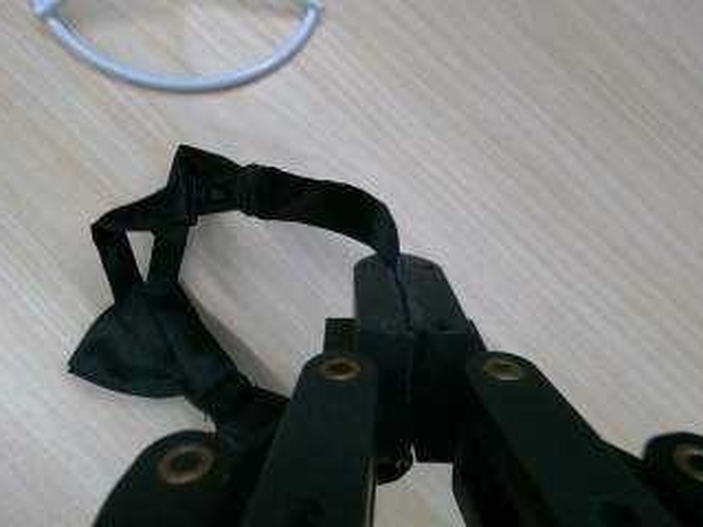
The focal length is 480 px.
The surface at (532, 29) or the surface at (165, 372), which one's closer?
The surface at (165, 372).
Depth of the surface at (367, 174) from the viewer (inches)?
8.8 inches.
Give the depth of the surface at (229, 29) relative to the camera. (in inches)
8.9 inches.
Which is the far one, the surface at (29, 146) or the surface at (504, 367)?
The surface at (29, 146).
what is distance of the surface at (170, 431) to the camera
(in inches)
7.1 inches.
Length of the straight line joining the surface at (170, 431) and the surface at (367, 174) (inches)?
5.4 inches.
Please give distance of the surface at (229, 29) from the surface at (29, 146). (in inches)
4.1 inches.
